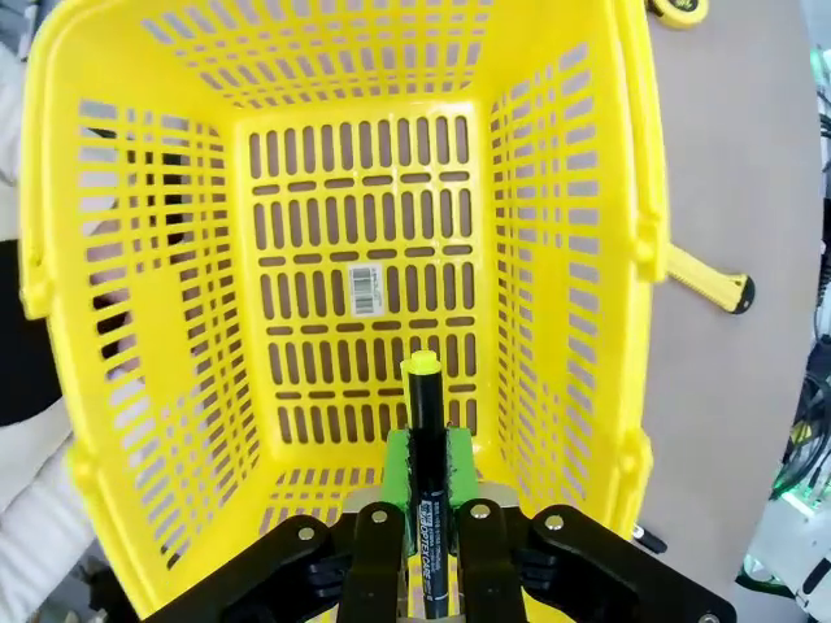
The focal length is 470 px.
The longest side of the white barcode sticker at column 365, row 275 is approximately 3.8 centimetres.
The white barcode sticker at column 365, row 275 is roughly 2.5 centimetres across.
The camera sees the basket at column 287, row 195 at a depth of 32.8 centimetres.
